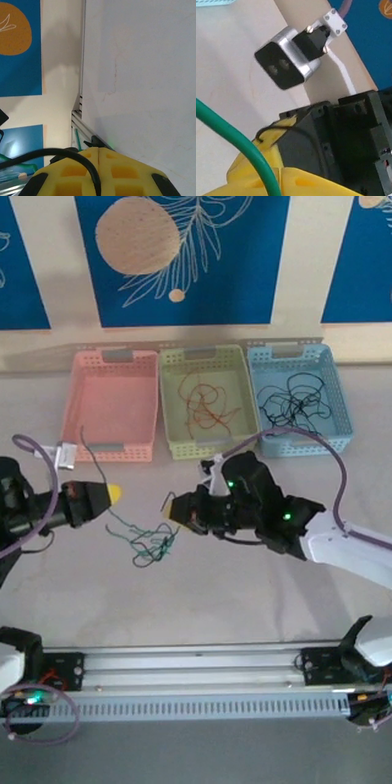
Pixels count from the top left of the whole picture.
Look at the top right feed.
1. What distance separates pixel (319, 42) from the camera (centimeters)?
21.7 centimeters
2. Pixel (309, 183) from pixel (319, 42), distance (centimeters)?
14.9 centimeters
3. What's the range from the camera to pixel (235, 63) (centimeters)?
55.8 centimeters
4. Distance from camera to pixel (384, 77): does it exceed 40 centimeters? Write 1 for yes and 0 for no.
1
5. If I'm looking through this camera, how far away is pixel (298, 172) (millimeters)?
89 millimeters
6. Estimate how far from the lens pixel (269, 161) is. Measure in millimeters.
181 millimeters
